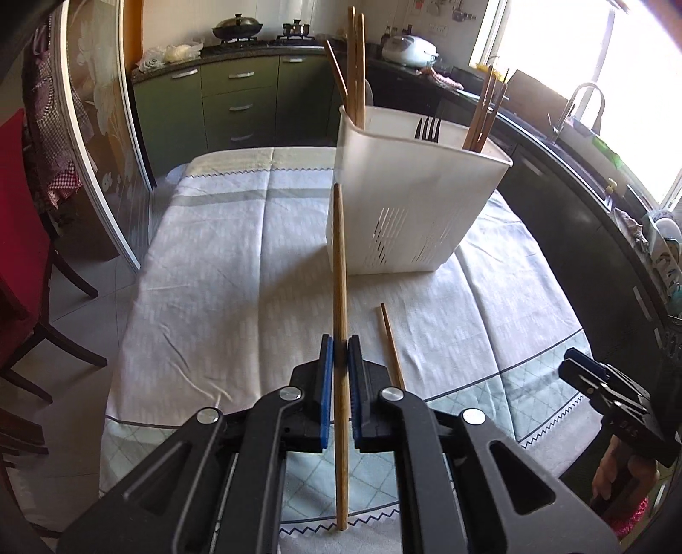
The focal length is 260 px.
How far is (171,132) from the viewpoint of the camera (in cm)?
116.5

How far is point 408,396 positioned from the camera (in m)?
0.07

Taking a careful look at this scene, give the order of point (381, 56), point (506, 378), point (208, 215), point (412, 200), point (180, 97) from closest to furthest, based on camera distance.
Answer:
point (412, 200), point (506, 378), point (208, 215), point (180, 97), point (381, 56)

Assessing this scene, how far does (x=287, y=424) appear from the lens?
6.9cm

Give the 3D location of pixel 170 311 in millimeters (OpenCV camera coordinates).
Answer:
(-169, 32, 223)

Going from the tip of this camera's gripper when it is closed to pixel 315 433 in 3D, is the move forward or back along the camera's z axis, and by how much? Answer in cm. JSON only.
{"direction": "back", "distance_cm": 6.4}

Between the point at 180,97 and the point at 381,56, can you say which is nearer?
the point at 180,97

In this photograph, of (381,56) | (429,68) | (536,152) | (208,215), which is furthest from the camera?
(381,56)

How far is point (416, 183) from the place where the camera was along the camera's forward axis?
18.2 centimetres

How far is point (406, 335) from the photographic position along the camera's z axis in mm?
248

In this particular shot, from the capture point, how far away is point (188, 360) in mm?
200

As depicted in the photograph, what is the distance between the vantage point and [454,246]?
0.856 ft

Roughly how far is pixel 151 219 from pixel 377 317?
149.7 cm

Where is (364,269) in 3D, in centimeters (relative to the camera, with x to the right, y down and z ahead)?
(2.6, -1.1, 27.1)

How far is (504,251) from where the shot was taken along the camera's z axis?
13.88 inches

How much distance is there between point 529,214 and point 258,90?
159.4 cm

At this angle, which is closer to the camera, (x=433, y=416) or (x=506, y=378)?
(x=433, y=416)

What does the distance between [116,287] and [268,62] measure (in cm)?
150.5

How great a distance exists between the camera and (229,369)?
203mm

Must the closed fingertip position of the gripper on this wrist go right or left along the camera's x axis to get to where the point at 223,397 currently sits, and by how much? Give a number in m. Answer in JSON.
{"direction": "left", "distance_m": 0.095}

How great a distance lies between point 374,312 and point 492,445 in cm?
20.8

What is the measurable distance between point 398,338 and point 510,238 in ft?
0.98

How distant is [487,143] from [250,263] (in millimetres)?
272

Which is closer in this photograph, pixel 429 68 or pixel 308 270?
pixel 308 270

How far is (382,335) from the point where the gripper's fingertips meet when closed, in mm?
123

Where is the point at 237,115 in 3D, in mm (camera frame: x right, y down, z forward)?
(-637, -1034, 1330)

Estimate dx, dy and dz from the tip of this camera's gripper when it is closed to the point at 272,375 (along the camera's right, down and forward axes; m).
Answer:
(-0.056, 0.047, 0.077)
